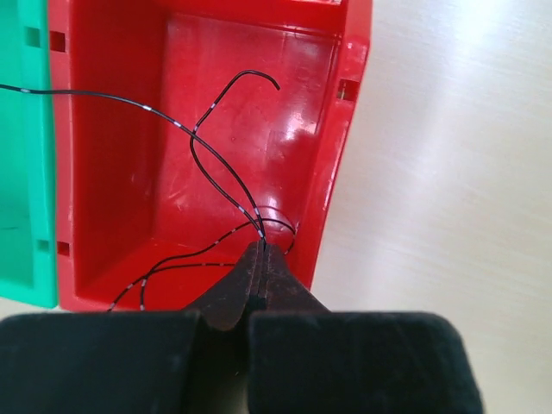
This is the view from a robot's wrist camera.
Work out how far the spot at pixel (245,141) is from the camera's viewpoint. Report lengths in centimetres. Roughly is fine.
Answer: Close to 21 cm.
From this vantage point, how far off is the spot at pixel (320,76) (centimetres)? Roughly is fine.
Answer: Around 19 cm.
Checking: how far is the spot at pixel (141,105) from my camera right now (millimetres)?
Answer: Approximately 175 mm.
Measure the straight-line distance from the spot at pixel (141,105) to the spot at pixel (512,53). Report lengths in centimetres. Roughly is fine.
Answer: ~20 cm
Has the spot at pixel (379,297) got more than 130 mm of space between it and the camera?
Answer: Yes.
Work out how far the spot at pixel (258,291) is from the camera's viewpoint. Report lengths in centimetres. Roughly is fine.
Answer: I'd estimate 9 cm.
